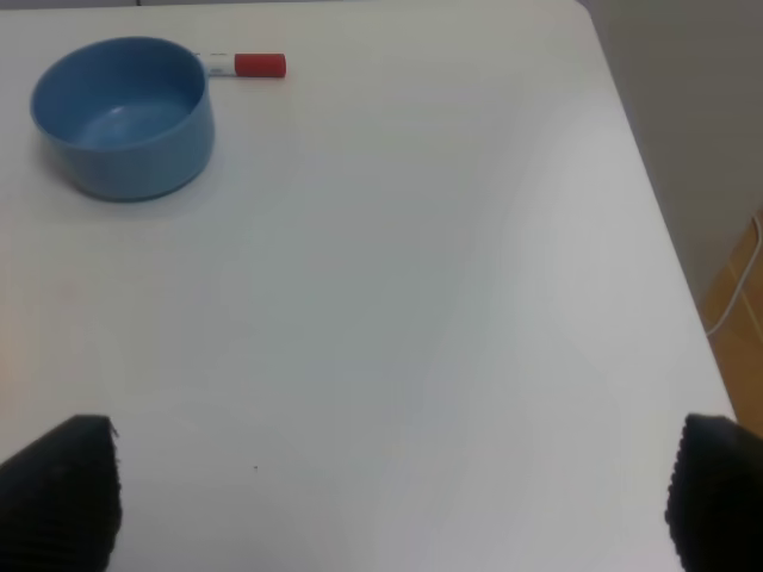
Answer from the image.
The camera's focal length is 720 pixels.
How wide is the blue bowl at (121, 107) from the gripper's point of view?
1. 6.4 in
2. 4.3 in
2. 4.3 in
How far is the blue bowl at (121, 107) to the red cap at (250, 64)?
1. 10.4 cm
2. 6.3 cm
1. 10.4 cm
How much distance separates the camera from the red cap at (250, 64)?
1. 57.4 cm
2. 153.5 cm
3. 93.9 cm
1. 57.4 cm
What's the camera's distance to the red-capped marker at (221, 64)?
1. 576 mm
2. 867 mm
1. 576 mm
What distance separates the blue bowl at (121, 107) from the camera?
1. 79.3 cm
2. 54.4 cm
2. 54.4 cm
